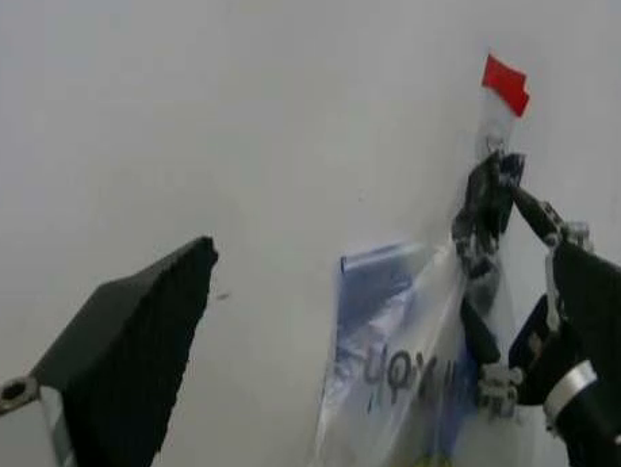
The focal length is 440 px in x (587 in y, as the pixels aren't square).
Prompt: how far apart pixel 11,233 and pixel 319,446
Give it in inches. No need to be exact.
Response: 12 in

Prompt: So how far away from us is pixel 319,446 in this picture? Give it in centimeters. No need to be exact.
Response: 44 cm

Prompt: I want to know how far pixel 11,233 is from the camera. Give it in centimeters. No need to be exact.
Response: 39 cm

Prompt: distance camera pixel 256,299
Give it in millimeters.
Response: 431 mm

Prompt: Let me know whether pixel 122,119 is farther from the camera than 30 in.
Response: no

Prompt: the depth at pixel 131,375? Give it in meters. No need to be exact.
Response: 0.09 m

